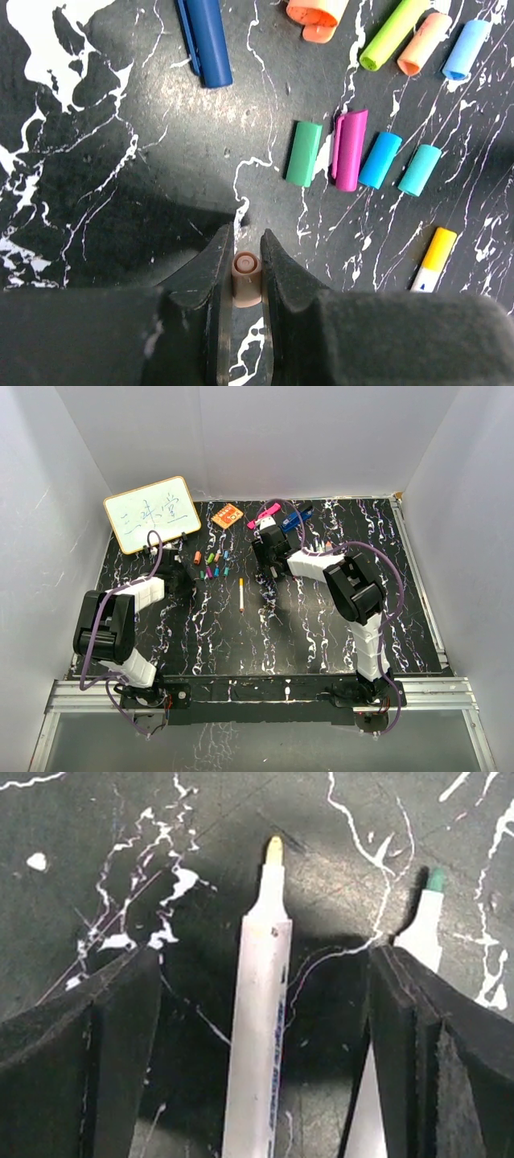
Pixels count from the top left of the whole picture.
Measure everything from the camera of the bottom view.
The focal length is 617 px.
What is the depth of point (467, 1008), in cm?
10.0
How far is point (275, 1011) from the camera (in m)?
0.155
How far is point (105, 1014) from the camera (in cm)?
10.1
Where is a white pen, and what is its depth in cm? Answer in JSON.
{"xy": [252, 1102], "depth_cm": 15.7}
